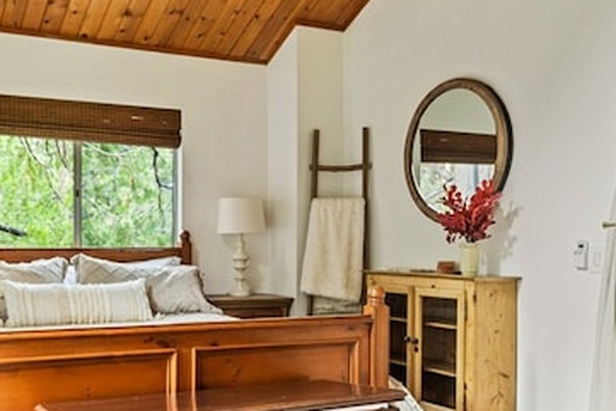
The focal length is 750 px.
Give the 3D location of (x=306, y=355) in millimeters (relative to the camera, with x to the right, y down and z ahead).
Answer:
(-8, 688, 3376)

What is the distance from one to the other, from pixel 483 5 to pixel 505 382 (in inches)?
91.7

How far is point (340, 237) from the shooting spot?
5627 millimetres

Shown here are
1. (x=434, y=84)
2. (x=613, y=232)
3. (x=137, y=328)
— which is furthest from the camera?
(x=434, y=84)

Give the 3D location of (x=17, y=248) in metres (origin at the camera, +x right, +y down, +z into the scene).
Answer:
(-2.06, 0.30, 5.22)

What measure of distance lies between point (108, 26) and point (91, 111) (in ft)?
2.08

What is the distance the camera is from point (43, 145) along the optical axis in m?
5.48

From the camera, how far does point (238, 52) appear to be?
20.2ft

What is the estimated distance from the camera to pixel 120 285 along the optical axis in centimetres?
451

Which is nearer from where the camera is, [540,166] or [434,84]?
[540,166]

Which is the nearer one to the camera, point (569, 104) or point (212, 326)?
point (212, 326)

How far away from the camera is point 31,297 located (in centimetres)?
408

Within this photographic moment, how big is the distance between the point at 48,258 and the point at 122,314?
124 cm

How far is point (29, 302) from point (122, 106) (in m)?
2.07

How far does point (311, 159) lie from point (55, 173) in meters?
1.94

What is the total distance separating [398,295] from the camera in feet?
16.3

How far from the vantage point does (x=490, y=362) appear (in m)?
4.30

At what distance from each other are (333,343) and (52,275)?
92.3 inches

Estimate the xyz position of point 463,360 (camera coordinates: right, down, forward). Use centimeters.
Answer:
(90, 90, 430)

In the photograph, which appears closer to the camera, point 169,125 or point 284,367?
point 284,367

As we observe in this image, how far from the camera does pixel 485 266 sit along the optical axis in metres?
4.66

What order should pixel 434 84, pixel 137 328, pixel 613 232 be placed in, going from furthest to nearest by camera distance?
pixel 434 84, pixel 613 232, pixel 137 328

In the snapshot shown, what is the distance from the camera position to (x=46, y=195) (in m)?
5.45
